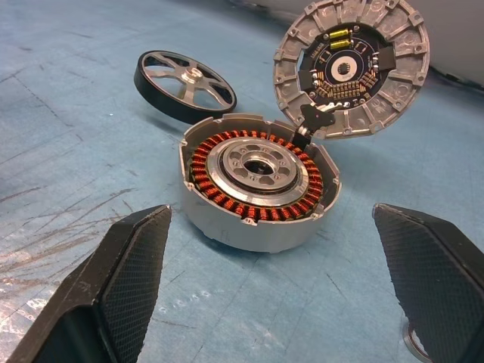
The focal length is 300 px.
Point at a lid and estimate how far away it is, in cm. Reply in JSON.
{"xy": [355, 56], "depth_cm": 19.4}
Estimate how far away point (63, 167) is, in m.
0.20
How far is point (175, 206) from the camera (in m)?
0.19
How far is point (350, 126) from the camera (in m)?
0.20
